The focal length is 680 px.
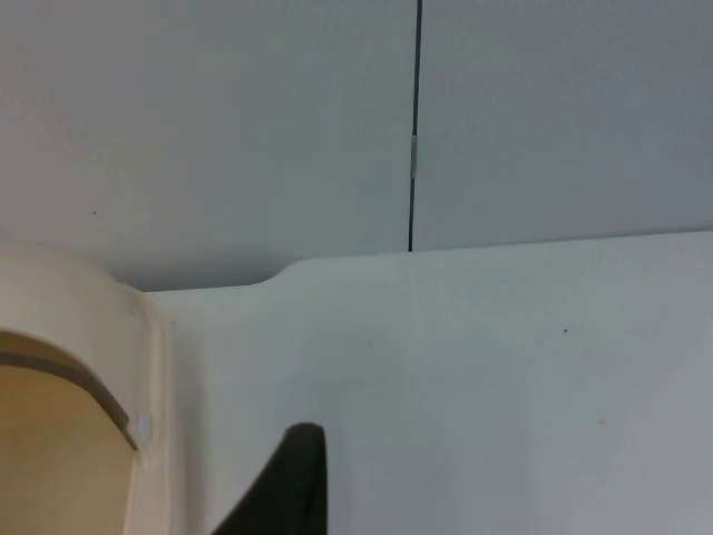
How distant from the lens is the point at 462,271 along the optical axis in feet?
2.209

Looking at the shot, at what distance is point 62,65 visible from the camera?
1.632ft

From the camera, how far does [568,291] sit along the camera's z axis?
25.58 inches

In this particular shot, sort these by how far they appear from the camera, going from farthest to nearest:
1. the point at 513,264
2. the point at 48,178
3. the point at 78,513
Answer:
the point at 513,264
the point at 48,178
the point at 78,513

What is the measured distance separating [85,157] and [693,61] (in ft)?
1.619

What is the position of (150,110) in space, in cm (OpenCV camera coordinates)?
(-16.0, -13.8, 53.5)

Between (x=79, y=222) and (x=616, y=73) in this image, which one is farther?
(x=79, y=222)

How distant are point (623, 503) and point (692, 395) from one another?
0.123 metres

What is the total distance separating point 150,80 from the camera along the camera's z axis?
51.3 cm

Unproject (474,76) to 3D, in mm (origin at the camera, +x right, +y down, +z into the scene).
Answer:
(92, -164, 529)

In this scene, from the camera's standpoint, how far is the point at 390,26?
49.0 centimetres

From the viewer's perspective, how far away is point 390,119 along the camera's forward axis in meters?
0.557

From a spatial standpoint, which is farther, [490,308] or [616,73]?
[490,308]

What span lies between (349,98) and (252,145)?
0.092m

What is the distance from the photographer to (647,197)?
2.148 ft

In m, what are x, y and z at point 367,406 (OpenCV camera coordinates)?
(0.010, 0.101, 0.572)

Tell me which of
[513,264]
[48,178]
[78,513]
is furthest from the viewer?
[513,264]

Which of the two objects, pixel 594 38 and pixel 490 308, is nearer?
pixel 594 38

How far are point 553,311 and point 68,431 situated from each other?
43.3 cm

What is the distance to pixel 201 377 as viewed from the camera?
59.9 centimetres

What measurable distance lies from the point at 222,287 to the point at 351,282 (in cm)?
12.8

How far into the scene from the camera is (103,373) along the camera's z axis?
361 mm

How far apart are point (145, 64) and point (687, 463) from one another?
1.664ft
